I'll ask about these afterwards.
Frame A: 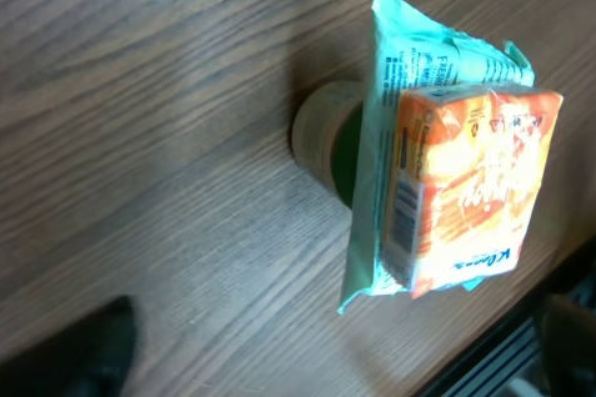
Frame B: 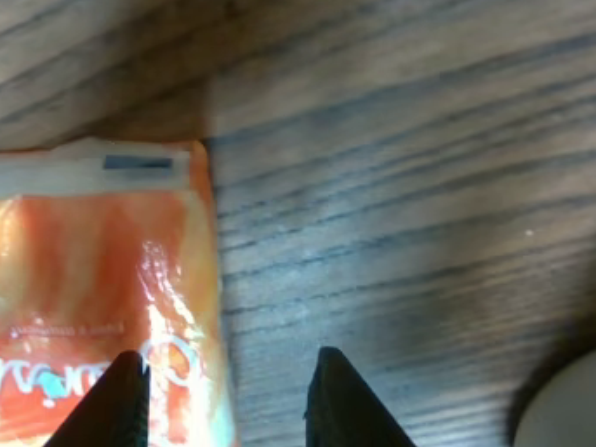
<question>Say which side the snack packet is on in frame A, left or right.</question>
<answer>right</answer>
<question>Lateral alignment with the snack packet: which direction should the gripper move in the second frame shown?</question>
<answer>left</answer>
